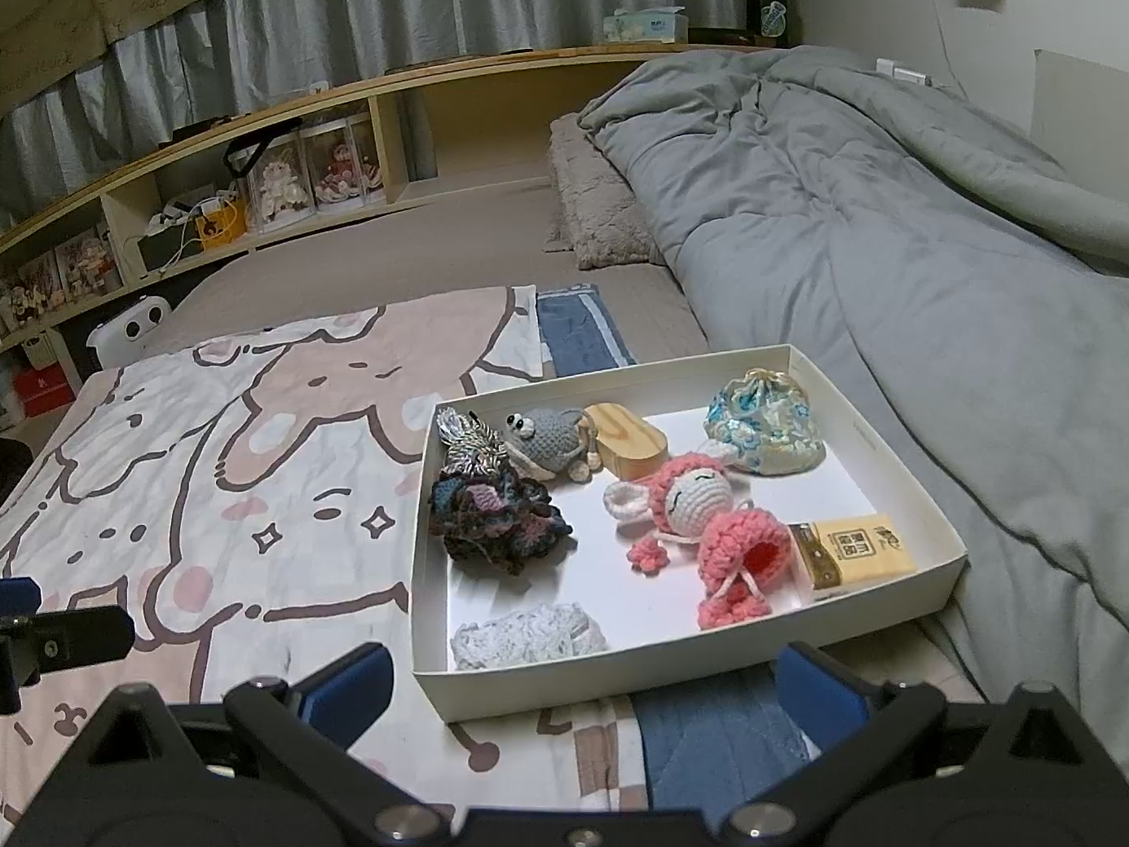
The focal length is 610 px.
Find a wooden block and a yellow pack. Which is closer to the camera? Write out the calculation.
Wooden block: pixel (631, 442), depth: about 45.3 cm
Yellow pack: pixel (863, 556), depth: about 33.5 cm
Depths: 33.5 < 45.3
Answer: yellow pack
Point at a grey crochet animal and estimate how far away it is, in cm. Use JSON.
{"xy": [549, 438], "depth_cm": 43.4}
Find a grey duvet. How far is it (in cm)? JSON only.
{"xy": [945, 258], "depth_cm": 42.4}
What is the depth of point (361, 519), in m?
0.455
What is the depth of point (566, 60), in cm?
97.6
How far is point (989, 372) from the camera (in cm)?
32.9
